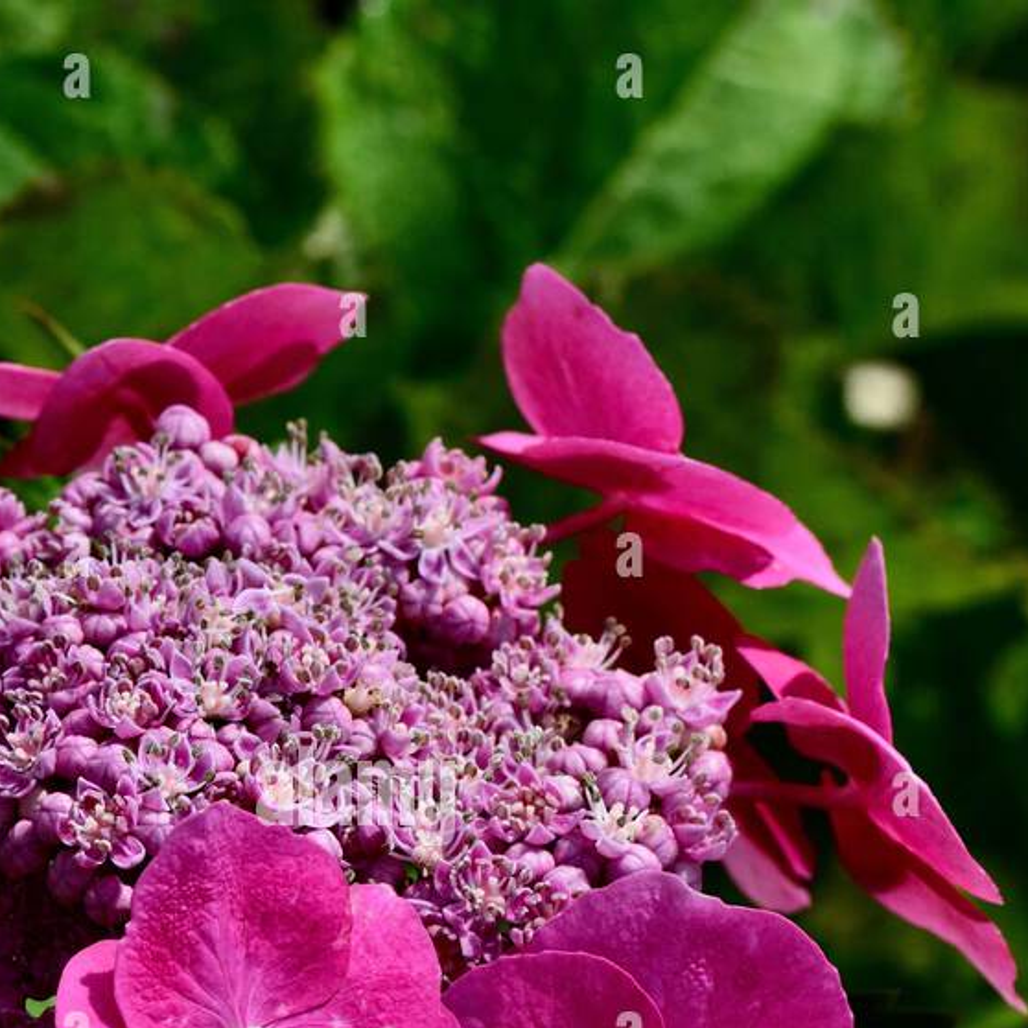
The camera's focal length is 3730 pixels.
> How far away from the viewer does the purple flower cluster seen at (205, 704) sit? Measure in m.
~0.286m.
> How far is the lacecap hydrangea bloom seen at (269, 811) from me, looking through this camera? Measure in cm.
~28.1cm.
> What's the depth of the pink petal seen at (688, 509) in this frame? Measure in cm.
~31.0cm.
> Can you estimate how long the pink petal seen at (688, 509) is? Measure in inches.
~1.3in.
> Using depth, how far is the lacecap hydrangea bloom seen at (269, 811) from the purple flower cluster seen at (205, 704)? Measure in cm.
~1.0cm.
